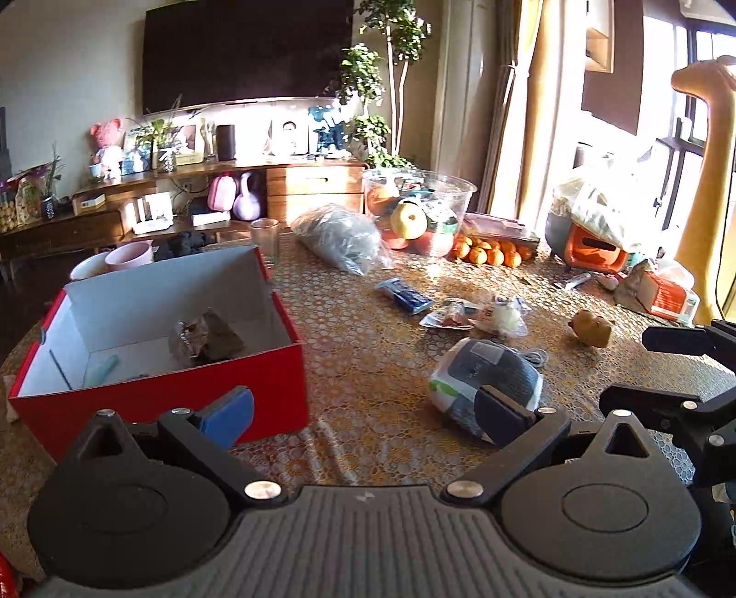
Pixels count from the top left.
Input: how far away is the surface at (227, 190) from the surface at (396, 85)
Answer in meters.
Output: Looks like 1.066 m.
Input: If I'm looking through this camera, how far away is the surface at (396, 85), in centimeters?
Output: I'd say 158.5 cm.
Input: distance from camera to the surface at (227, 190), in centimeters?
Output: I'd say 163.9 cm.
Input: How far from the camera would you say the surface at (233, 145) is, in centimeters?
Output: 168.1 cm or so.
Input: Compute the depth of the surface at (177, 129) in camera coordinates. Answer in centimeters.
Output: 156.1 cm, roughly.
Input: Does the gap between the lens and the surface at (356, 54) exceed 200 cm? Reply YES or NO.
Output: NO
